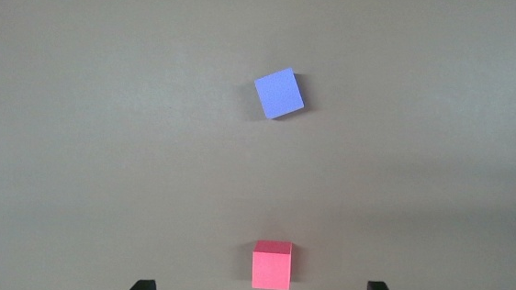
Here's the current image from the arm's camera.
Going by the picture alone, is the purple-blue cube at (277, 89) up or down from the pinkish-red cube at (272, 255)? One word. up
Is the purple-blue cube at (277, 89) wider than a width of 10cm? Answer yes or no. No.
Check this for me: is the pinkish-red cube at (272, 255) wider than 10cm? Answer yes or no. No.
